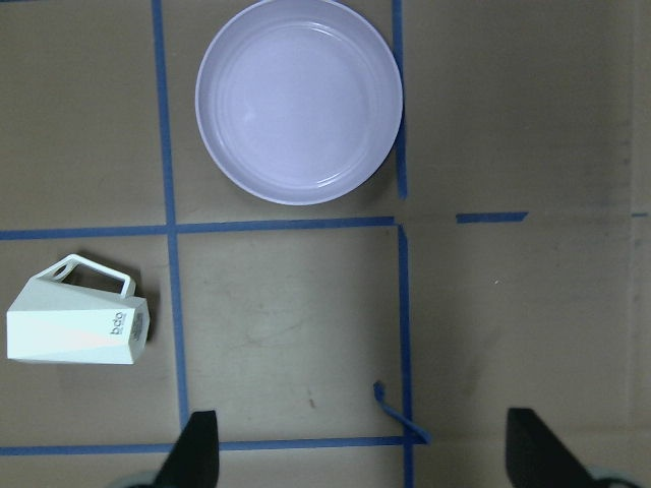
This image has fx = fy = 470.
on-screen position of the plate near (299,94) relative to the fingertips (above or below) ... above
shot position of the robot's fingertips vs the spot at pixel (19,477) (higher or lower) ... higher
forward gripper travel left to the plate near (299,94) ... 33.4 cm
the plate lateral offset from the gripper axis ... left by 4.2 cm
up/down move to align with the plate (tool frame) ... up by 17.6 cm
